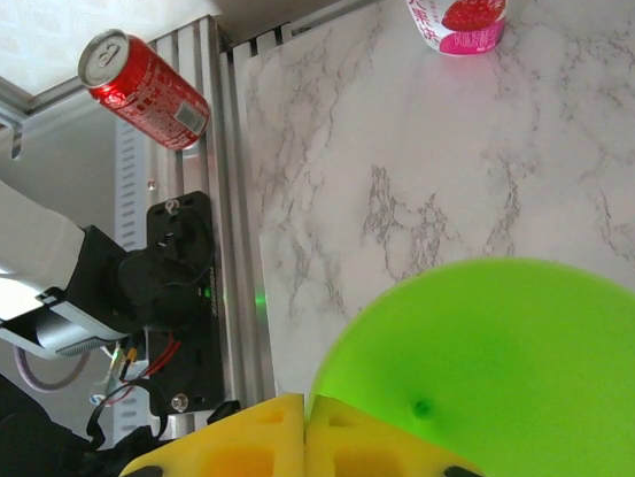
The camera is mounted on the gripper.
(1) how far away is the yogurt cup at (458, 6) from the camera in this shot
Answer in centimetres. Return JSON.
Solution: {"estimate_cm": 31.2}
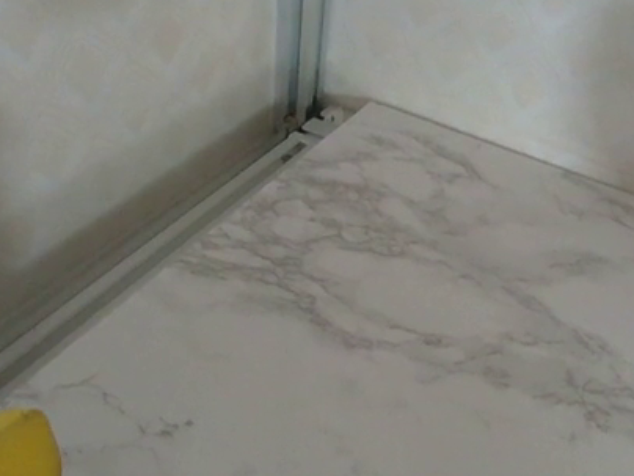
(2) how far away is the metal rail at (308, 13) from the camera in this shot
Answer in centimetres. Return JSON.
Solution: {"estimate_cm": 50.2}
